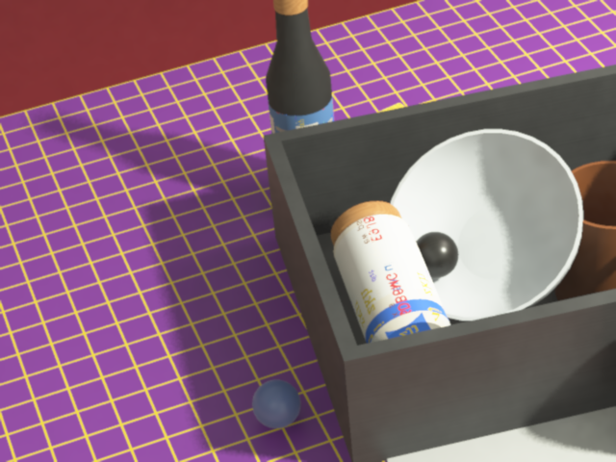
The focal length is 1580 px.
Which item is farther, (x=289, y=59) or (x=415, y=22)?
(x=415, y=22)

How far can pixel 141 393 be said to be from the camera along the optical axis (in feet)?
4.41

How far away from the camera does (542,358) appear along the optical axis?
1.23 metres

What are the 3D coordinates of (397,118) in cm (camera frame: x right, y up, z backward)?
(8.1, 10.1, -141.8)

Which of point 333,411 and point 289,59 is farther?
point 289,59

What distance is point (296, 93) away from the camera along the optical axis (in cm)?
142.3

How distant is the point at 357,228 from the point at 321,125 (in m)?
0.18

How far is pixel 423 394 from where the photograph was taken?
4.025 ft

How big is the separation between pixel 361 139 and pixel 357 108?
8.66 inches

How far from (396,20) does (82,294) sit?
52.5cm

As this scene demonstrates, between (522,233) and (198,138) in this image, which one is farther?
(198,138)

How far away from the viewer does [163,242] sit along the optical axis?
1497mm

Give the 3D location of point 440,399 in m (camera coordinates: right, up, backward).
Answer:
(0.104, -0.132, -1.235)

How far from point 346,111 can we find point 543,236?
1.221 ft

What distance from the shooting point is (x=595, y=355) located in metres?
1.24

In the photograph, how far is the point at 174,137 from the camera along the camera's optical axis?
162.4 cm

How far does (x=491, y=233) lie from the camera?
1343 mm
